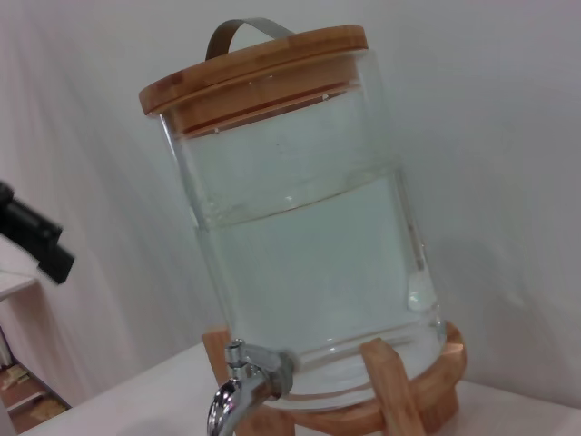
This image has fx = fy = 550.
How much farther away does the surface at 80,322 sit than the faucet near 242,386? My estimate is 46 in.
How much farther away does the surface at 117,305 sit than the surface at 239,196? My estimate is 36 in.
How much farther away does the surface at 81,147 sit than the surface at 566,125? My estimate is 28 in.
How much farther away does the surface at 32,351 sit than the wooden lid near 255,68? My estimate is 74 in.
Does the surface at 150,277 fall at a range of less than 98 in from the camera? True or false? true
